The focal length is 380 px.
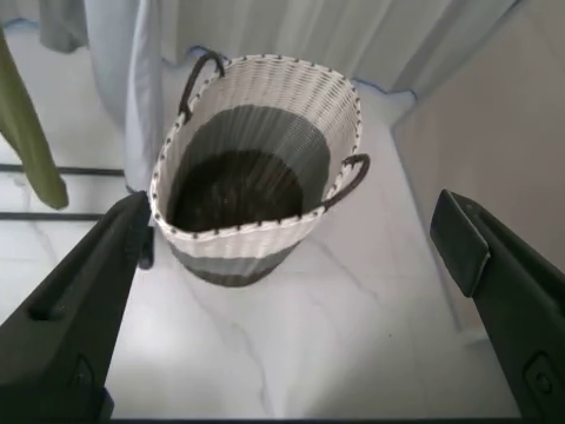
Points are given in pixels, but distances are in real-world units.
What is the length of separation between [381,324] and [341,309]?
0.13 metres

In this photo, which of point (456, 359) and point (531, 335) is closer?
point (531, 335)

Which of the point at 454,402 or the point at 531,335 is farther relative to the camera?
the point at 454,402

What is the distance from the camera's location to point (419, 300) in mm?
1220

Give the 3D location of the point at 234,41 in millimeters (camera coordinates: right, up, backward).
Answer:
(-172, 608, -1351)

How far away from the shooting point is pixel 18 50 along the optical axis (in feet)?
3.87

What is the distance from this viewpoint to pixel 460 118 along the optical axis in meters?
1.27

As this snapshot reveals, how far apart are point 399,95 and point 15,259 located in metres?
1.55

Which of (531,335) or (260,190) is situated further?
(260,190)

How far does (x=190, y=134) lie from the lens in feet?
2.48

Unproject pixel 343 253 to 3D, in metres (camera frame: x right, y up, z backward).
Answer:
(0.188, -0.131, -1.208)

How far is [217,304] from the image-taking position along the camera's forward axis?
1008mm

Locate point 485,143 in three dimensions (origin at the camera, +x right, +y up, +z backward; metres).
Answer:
(0.613, 0.209, -1.178)

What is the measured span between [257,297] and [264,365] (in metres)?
0.18

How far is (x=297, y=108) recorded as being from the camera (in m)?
0.96

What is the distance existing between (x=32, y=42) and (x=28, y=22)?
9.6 cm

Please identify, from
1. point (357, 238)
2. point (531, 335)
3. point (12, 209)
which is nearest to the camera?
point (531, 335)

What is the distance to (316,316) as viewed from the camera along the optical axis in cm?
108.5

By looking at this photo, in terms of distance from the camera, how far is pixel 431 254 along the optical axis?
1.32m

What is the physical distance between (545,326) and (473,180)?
120.2cm

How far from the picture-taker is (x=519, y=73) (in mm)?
1085

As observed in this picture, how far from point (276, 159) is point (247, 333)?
1.601ft

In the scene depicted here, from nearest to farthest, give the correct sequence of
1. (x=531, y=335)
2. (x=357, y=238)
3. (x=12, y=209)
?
(x=531, y=335) → (x=12, y=209) → (x=357, y=238)
